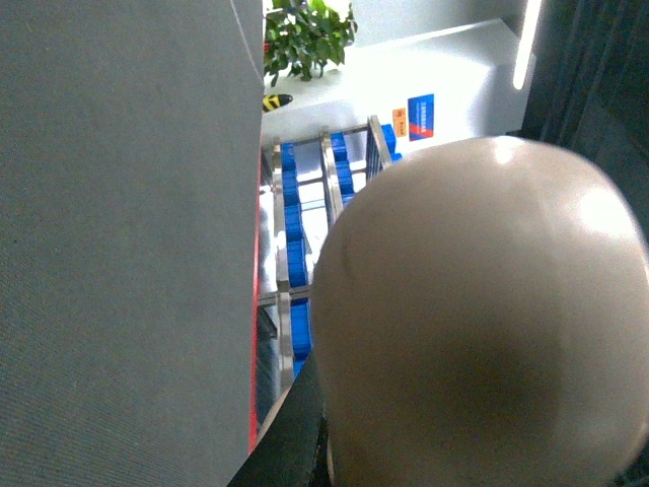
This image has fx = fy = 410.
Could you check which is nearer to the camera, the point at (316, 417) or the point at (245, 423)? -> the point at (316, 417)
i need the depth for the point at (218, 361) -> 20.6 inches
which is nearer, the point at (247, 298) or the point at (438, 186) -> the point at (438, 186)
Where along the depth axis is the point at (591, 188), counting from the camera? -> 2.4 inches
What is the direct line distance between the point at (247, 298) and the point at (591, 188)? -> 26.6 inches
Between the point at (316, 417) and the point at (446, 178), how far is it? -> 2.0 inches
